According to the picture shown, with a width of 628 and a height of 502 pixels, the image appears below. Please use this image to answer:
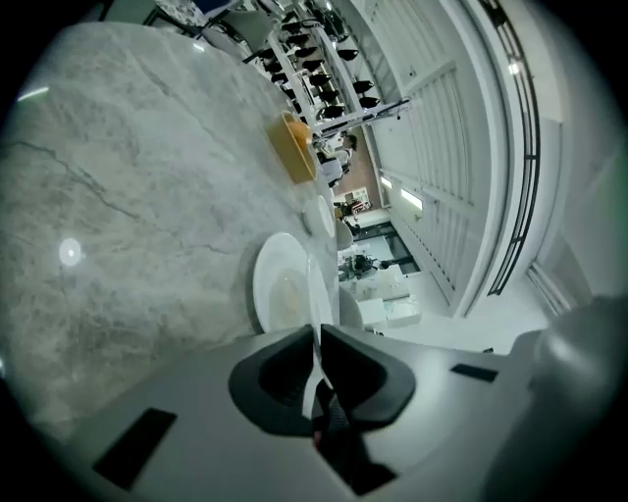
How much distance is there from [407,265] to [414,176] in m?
2.353

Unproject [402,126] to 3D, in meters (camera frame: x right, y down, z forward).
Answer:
(2.014, -2.843, 2.442)

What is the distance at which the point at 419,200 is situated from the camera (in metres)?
2.561

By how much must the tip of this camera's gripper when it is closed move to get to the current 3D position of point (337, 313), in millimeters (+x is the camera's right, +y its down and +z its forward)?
(58, 121, 291)

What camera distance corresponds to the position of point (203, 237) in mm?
104

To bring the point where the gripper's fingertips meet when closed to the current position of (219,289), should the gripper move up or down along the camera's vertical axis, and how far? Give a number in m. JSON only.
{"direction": "up", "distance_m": 0.023}

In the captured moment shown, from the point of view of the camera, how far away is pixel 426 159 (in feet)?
7.224

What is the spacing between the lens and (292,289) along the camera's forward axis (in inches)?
7.90

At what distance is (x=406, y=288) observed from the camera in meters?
2.591

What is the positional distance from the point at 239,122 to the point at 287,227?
0.190 metres

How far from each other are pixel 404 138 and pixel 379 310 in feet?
12.477

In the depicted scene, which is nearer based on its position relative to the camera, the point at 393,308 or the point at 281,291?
the point at 281,291

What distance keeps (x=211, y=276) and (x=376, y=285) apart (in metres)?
3.220

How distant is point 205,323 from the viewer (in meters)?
0.087

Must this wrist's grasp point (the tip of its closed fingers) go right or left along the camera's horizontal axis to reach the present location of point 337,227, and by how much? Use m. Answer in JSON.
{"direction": "right", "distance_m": 0.113}

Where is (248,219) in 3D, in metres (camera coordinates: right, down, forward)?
(-0.075, -0.038, 0.161)

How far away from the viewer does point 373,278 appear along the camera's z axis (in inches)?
122.18

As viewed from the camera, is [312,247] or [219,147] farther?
[312,247]

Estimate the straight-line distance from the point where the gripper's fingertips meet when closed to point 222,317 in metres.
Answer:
0.082

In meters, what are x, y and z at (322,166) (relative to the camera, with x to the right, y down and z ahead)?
(0.101, -1.022, 1.607)

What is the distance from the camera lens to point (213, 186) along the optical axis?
120 mm

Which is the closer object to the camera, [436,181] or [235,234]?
[235,234]

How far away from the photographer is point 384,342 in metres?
0.076

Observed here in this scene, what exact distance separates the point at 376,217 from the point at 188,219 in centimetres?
495.2

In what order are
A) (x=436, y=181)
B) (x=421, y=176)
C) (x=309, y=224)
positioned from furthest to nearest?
(x=421, y=176) → (x=436, y=181) → (x=309, y=224)

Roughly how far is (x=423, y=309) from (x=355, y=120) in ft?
10.926

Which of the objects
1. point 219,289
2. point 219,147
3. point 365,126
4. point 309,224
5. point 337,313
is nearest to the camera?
point 219,289
